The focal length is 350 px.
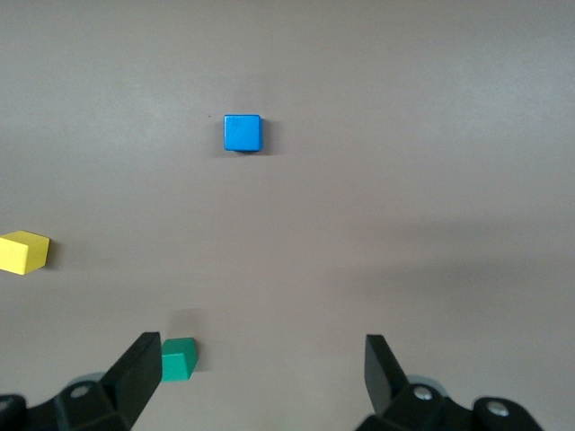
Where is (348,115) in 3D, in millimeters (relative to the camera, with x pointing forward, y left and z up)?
(526, -88, 154)

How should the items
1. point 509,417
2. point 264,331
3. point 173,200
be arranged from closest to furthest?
point 509,417
point 173,200
point 264,331

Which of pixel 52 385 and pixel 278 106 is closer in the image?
pixel 278 106

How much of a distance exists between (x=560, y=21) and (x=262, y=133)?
45.9 cm

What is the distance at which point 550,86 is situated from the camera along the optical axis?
20.21 inches

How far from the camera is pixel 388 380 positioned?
0.375ft

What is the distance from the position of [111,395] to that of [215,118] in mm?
470

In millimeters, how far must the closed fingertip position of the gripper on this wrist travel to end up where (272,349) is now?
465

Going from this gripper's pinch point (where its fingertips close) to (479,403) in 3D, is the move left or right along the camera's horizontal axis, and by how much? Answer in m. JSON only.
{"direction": "right", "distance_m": 0.064}

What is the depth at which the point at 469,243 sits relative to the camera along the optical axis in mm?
557

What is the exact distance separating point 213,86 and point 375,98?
9.60 inches

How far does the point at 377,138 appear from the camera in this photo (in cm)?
53.1

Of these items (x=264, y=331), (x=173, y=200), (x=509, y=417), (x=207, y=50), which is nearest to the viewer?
(x=509, y=417)

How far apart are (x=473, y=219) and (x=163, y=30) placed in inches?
21.84

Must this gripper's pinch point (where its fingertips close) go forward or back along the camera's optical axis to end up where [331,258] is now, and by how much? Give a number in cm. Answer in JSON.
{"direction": "forward", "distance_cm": 40.2}

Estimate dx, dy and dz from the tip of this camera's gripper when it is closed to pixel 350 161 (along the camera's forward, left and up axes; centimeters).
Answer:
(37.4, -10.5, 14.6)

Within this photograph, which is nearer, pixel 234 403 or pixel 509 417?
pixel 509 417

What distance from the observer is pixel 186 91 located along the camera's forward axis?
52.3cm

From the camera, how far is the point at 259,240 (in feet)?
1.846

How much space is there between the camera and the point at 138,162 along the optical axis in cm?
54.4

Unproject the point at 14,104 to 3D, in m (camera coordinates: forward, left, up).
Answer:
(0.532, 0.425, 0.174)

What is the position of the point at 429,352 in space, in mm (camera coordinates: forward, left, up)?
(592, -239, -232)

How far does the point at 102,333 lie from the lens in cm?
59.8

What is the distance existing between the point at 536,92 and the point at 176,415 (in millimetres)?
801

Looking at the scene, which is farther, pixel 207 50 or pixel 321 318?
pixel 321 318

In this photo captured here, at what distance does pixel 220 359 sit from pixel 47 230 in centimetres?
36.1

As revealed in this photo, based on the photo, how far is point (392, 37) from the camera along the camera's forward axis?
1.659 ft
